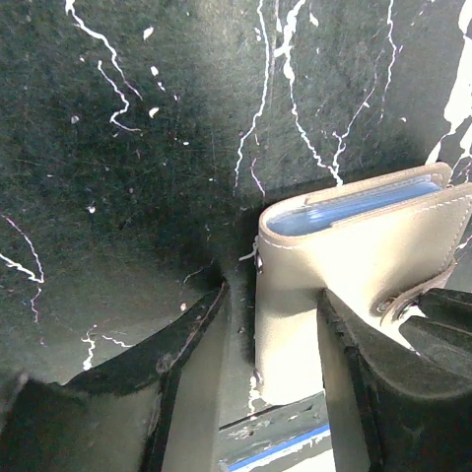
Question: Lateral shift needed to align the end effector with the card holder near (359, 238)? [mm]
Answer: 27 millimeters to the right

